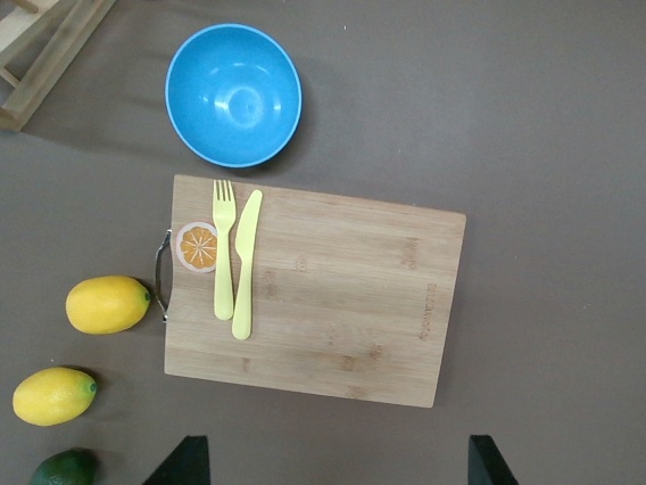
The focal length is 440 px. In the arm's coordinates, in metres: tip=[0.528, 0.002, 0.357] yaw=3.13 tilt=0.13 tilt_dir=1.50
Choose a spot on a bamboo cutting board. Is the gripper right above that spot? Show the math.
Bamboo cutting board: pixel (355, 276)
Going straight down, the gripper lands at: (360, 265)
Gap right in the image ≈ -0.007 m
Gap up in the image ≈ -0.011 m
Image right, in the arm's axes = (cos(yaw), sin(yaw)) = (cos(3.13), sin(3.13)) = (-1.000, 0.012)
Image up, in the arm's axes = (-sin(yaw), cos(yaw)) = (-0.012, -1.000)
Move = gap right × image right + gap up × image up = -0.007 × (-1.000, 0.012) + (-0.011) × (-0.012, -1.000) = (0.007, 0.011) m
Target = tip + move = (0.528, 0.002) + (0.007, 0.011) = (0.535, 0.013) m
Length of the move = √(0.007² + 0.011²) = 0.013 m
Lined up (within 0.02 m)? 0.013 < 0.02, so yes
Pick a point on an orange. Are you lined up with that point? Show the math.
Orange: pixel (196, 238)
Going straight down, the gripper lands at: (360, 265)
Gap right in the image ≈ -0.185 m
Gap up in the image ≈ 0.036 m
Image right, in the arm's axes = (cos(yaw), sin(yaw)) = (cos(3.13), sin(3.13)) = (-1.000, 0.012)
Image up, in the arm's axes = (-sin(yaw), cos(yaw)) = (-0.012, -1.000)
Move = gap right × image right + gap up × image up = -0.185 × (-1.000, 0.012) + 0.036 × (-0.012, -1.000) = (0.185, -0.038) m
Target = tip + move = (0.528, 0.002) + (0.185, -0.038) = (0.713, -0.036) m
Length of the move = √(0.185² + (-0.038)²) = 0.189 m
Lined up (within 0.02 m)? 0.189 ≥ 0.02, so no
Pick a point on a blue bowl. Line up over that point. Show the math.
Blue bowl: pixel (233, 84)
Going straight down, the gripper lands at: (360, 265)
Gap right in the image ≈ -0.132 m
Gap up in the image ≈ 0.198 m
Image right, in the arm's axes = (cos(yaw), sin(yaw)) = (cos(3.13), sin(3.13)) = (-1.000, 0.012)
Image up, in the arm's axes = (-sin(yaw), cos(yaw)) = (-0.012, -1.000)
Move = gap right × image right + gap up × image up = -0.132 × (-1.000, 0.012) + 0.198 × (-0.012, -1.000) = (0.130, -0.200) m
Target = tip + move = (0.528, 0.002) + (0.130, -0.200) = (0.658, -0.198) m
Length of the move = √(0.130² + (-0.200)²) = 0.239 m
Lined up already (within 0.02 m)? 0.239 ≥ 0.02, so no
